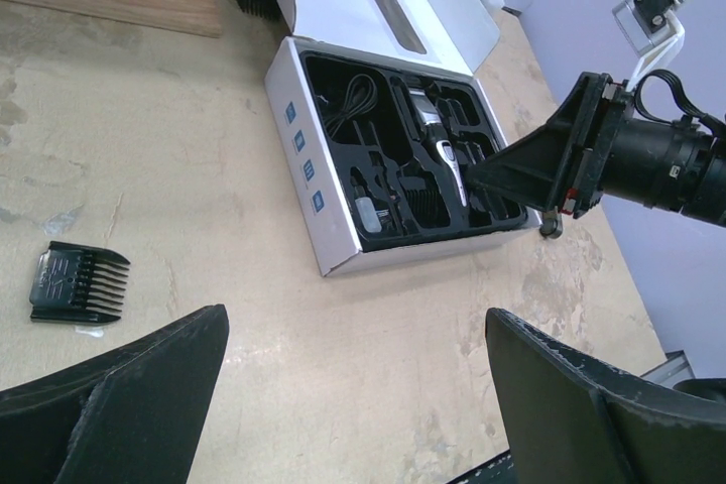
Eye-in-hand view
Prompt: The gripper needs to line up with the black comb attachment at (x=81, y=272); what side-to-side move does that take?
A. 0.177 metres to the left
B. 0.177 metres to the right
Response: A. 0.177 metres to the left

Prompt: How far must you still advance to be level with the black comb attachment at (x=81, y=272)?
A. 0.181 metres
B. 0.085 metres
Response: B. 0.085 metres

